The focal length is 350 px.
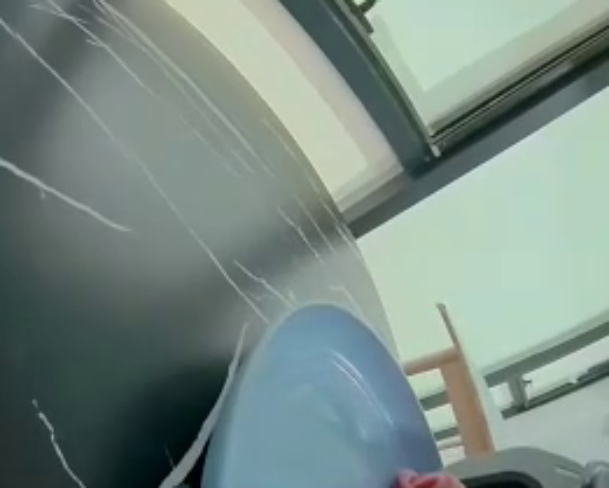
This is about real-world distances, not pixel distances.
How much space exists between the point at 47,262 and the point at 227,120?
0.280 metres

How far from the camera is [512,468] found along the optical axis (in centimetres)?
20.0

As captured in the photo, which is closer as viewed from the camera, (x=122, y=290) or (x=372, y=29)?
(x=122, y=290)

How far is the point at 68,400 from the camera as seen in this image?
7.9 centimetres

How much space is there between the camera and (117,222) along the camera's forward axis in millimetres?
139

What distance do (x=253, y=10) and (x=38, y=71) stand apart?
2.541 ft

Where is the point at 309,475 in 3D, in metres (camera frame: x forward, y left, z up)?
(0.143, -0.007, -0.104)

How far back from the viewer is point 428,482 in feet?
0.643

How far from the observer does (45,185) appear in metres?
0.115

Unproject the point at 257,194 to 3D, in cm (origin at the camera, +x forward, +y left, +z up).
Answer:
(29.7, 3.7, 4.1)

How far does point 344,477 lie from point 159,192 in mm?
181

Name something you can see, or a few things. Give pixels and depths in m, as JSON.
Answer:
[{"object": "plate", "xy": [320, 409], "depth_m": 0.169}]

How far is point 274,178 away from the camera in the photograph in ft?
1.188

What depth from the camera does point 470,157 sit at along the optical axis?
1020 millimetres

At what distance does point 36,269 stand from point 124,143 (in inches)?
4.17

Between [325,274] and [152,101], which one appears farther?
[325,274]

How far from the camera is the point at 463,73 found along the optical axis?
979 millimetres
